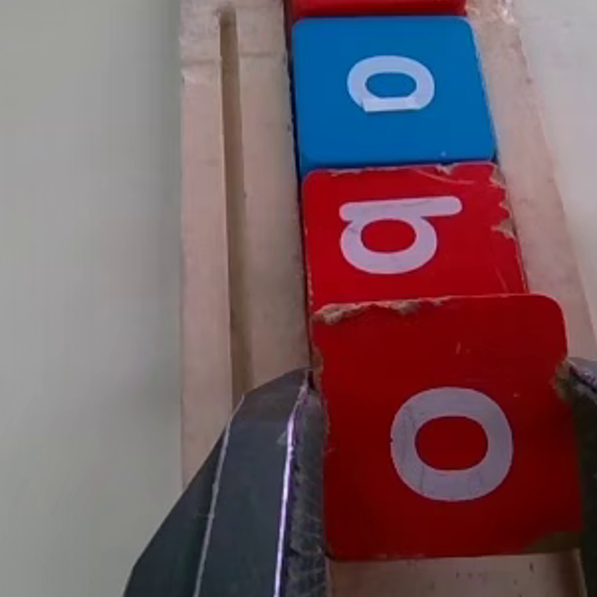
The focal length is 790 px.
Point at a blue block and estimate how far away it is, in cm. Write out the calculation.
Position in the image: (365, 108)
Opposite edges: (295, 98), (480, 82)
Apparent size = √((480 - 295)² + (98 - 82)²) = 186 px
Physical size ≈ 3.1 cm
Depth = focal length × physical size / apparent size = 790 × 3.1 / 186 = 13.2 cm
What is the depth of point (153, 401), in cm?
11.6
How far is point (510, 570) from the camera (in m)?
0.103
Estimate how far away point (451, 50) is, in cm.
13.4
